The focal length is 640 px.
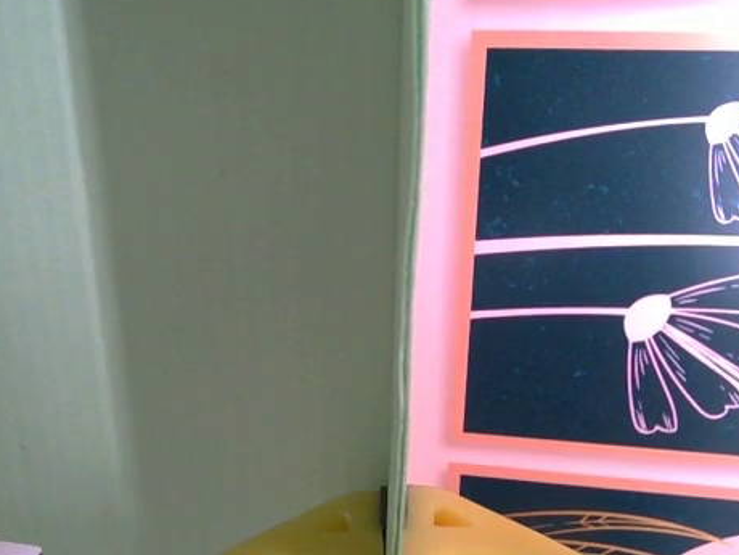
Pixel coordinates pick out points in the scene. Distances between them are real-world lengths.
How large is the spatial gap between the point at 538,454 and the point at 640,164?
251 millimetres

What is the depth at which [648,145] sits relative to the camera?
448mm

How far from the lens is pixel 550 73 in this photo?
443 mm

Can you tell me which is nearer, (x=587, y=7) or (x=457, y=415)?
(x=587, y=7)

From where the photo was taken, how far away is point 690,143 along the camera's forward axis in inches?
17.43

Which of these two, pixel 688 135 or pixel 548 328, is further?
pixel 548 328

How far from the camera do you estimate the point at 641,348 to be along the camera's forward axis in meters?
0.493

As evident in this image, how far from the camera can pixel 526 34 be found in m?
0.438

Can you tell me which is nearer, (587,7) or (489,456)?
(587,7)

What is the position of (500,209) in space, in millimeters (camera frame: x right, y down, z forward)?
(98, -50, 477)

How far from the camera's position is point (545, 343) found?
1.655 feet

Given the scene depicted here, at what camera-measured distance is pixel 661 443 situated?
0.516 metres

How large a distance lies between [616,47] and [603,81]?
0.023m

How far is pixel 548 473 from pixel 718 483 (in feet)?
0.456

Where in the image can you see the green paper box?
(185, 221)

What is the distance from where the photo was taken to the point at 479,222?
482 mm

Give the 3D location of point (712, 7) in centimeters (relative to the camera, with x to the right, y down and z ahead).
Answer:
(22.6, -17.8, 41.5)

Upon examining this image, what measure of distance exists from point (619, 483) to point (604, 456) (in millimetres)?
30
